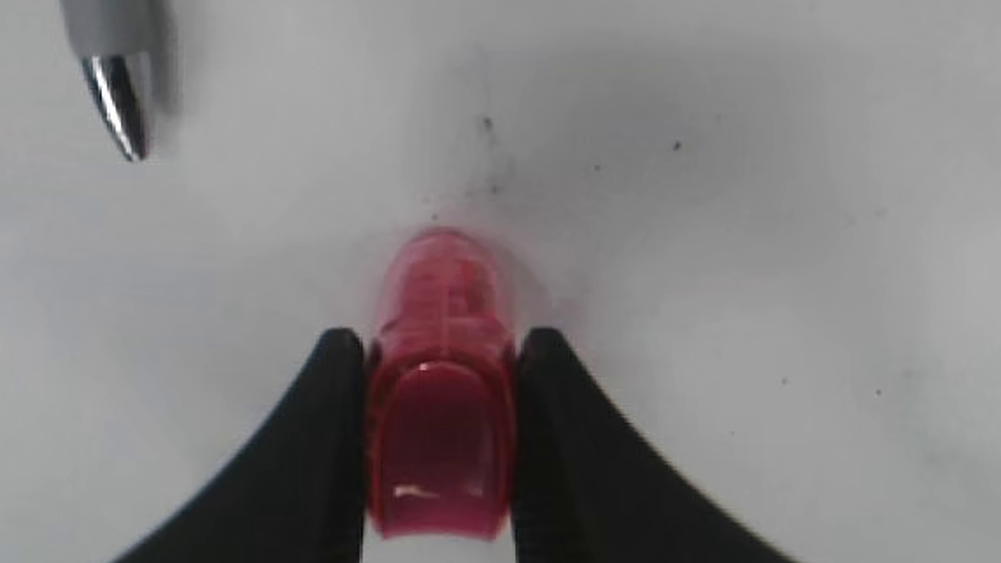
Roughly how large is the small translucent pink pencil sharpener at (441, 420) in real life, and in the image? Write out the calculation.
True span ≈ 4.3 cm
Opposite edges: (441, 228), (441, 534)
Span in the image = 534 - 228 = 306 px
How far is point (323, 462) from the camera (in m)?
0.084
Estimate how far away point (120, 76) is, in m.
0.120
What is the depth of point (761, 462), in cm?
14.6
